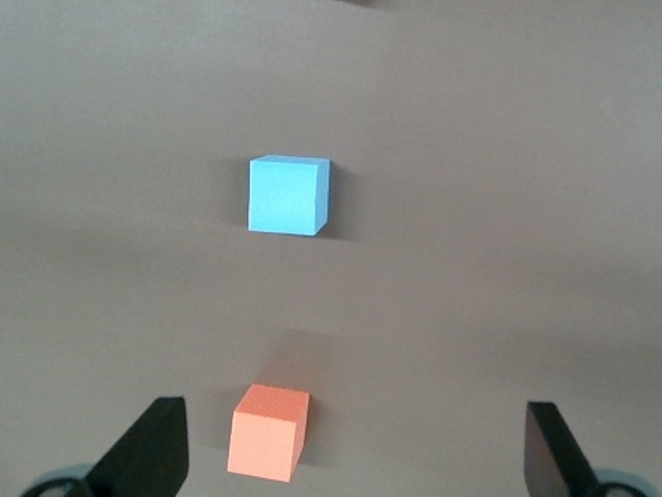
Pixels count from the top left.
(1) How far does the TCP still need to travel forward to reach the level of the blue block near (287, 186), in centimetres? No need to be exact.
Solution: Approx. 33 centimetres.
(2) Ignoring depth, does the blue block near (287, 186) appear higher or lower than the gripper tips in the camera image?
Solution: In the camera image, the blue block near (287, 186) appears higher than the gripper tips.
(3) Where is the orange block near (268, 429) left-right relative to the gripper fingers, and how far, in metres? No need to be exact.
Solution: 0.11 metres to the left, more or less.
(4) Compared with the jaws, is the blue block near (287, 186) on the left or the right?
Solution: left
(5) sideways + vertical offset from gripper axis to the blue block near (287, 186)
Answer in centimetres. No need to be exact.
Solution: Move 8 centimetres to the left and 4 centimetres up.
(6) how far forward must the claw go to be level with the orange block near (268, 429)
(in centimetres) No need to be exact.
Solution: Close to 35 centimetres.
